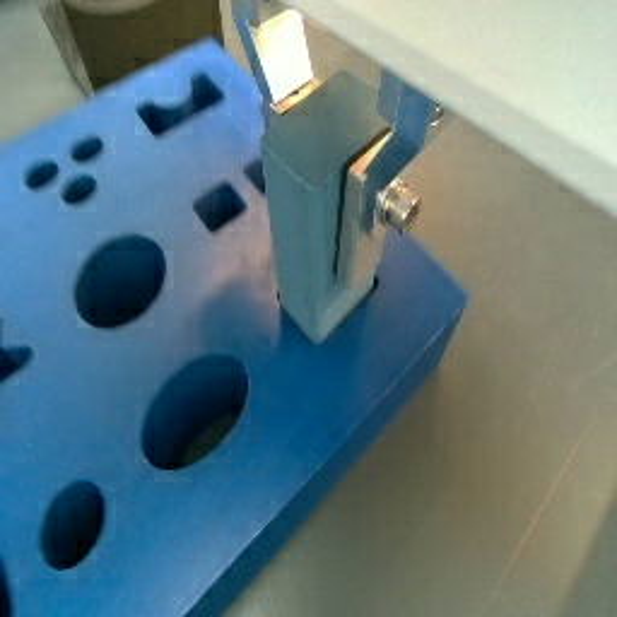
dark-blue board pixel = (49, 230)
